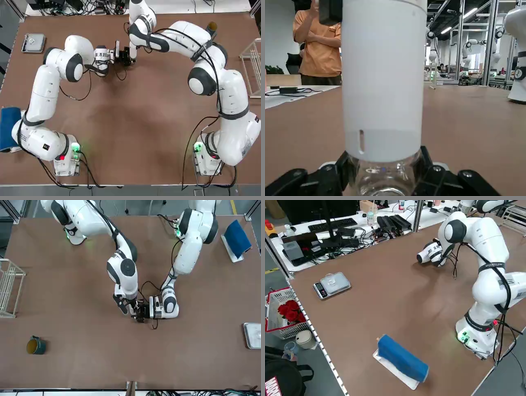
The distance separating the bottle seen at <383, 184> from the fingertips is 1.7 in.
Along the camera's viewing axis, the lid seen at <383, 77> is 3.7 in out.
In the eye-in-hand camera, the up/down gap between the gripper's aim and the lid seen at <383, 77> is 2.8 in up.
